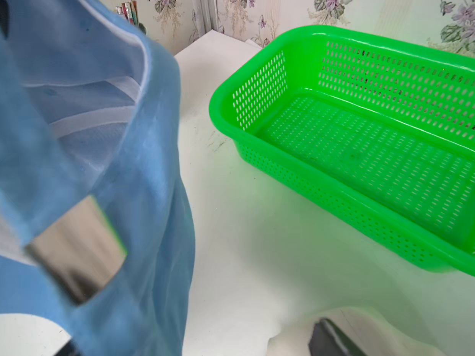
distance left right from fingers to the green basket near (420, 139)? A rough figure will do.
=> right by 0.32 m
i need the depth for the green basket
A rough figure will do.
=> 0.38 m
